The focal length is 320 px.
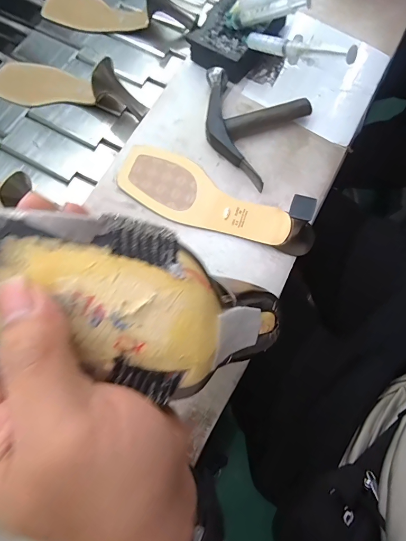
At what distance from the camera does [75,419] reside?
0.358ft

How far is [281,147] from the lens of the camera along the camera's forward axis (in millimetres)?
390

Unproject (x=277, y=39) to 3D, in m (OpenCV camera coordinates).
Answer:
(0.087, -0.267, 0.355)

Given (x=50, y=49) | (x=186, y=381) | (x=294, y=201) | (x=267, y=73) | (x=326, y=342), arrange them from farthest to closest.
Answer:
(x=50, y=49), (x=326, y=342), (x=267, y=73), (x=294, y=201), (x=186, y=381)

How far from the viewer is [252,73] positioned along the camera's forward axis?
419 mm

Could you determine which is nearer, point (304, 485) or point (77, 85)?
point (304, 485)

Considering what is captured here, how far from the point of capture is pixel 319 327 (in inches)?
19.02

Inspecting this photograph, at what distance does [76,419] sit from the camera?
0.109 meters

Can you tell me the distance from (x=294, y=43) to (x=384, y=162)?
0.495 metres

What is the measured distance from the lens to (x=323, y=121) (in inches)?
15.50

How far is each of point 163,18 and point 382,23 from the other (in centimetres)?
34.6

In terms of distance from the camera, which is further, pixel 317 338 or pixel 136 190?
pixel 317 338

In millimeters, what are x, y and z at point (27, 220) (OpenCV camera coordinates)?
(-70, -20, 136)

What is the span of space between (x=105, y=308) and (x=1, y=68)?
567mm

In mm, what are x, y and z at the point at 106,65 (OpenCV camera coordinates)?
(-126, -276, 435)

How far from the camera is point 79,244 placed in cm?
14.1

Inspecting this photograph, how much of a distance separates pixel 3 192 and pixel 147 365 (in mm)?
349

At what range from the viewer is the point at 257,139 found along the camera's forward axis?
1.289 feet

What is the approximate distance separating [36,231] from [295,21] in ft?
1.639

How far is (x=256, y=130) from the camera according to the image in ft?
1.282

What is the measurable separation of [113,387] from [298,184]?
12.78 inches

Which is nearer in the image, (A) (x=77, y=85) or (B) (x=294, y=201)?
(B) (x=294, y=201)

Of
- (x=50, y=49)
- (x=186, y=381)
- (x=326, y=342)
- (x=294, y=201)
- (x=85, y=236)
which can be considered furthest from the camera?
(x=50, y=49)
